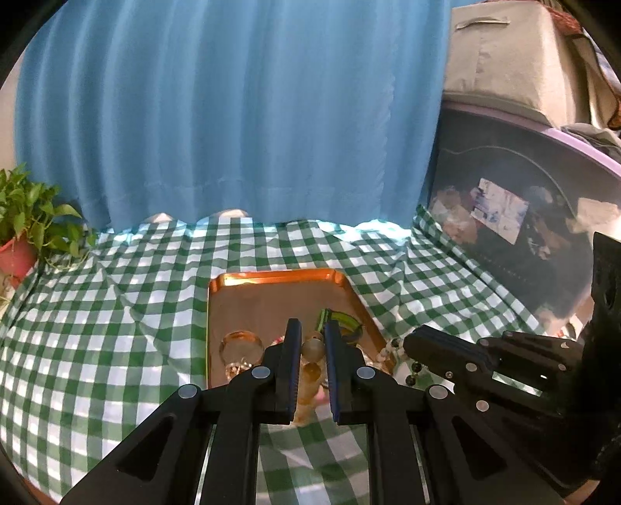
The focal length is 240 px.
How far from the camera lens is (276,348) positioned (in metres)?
0.097

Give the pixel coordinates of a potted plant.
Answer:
(23, 229)

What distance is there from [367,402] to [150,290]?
42.6cm

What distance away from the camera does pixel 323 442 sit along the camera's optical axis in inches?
8.35

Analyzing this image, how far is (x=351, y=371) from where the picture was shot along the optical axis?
3.16 inches

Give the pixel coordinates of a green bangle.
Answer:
(347, 323)

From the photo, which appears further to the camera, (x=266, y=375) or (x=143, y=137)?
(x=143, y=137)

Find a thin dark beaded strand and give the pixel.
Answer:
(412, 378)

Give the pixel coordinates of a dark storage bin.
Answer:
(523,241)

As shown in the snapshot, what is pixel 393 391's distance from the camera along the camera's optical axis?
68 millimetres

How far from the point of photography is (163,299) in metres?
0.349

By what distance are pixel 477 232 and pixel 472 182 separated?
134 millimetres

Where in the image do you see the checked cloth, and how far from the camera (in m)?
[116,318], 0.293 m

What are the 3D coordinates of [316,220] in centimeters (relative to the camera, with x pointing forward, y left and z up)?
(61.5, -1.4, 11.1)

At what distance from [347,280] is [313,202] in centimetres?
23.9

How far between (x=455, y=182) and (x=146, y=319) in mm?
790

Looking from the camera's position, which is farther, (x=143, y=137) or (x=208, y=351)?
(x=143, y=137)

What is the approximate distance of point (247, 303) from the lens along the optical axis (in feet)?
1.257

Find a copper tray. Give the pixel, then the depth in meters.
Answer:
(271, 277), 0.439 meters

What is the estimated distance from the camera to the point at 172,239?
19.75 inches

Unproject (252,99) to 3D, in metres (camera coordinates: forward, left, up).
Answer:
(0.434, 0.133, 0.366)

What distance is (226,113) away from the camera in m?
0.449

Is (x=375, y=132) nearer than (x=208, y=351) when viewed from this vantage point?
No
